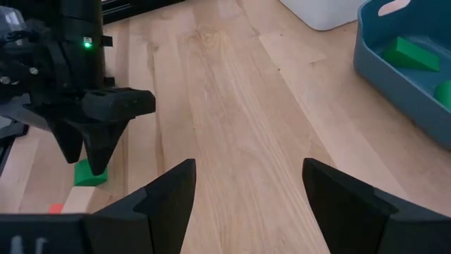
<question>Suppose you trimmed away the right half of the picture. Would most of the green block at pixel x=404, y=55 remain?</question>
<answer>no</answer>
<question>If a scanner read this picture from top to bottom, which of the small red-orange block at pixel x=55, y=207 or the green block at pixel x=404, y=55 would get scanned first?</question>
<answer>the green block</answer>
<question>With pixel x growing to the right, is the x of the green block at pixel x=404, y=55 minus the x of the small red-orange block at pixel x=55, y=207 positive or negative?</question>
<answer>positive</answer>
